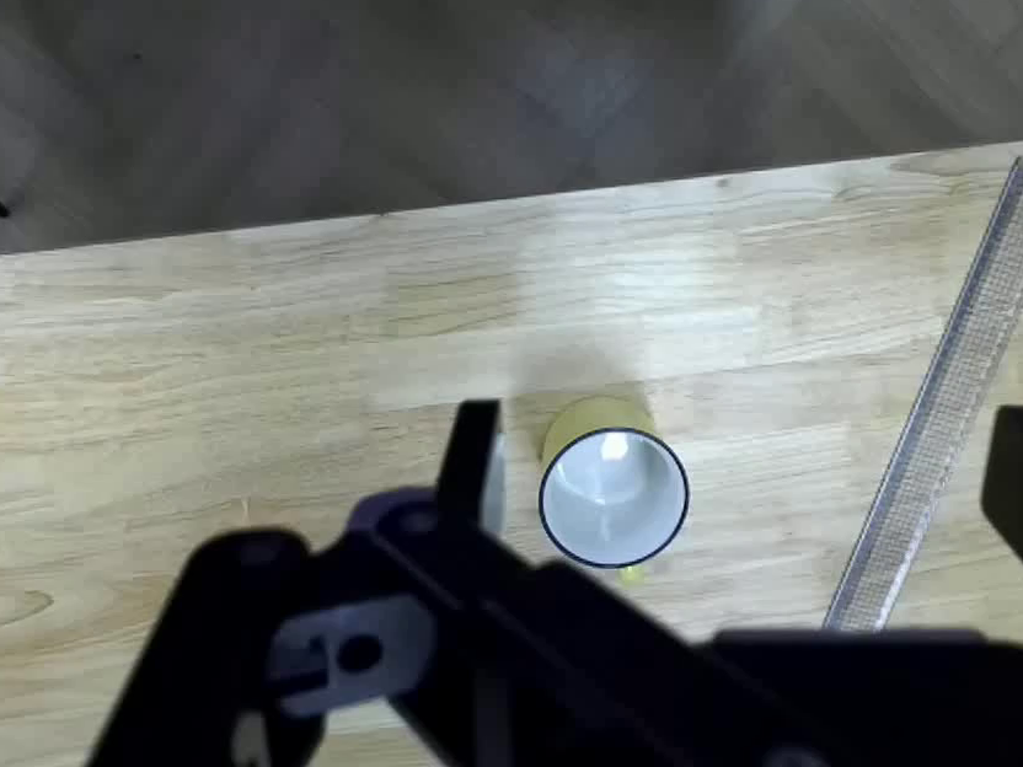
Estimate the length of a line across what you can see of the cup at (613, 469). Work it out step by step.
Real size ≈ 11.3 cm
Opposite edges: (613, 398), (613, 567)
Size in pixels = 567 - 398 = 169 px
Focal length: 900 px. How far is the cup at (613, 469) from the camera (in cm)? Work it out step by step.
Distance = focal length * real size / size in pixels = 900 * 11.3 / 169 = 60.2 cm
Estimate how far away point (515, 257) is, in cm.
61.5
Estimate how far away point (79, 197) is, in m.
1.24
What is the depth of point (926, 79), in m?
1.29
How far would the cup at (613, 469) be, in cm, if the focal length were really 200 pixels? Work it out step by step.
Distance = focal length * real size / size in pixels = 200 * 11.3 / 169 = 13.4 cm
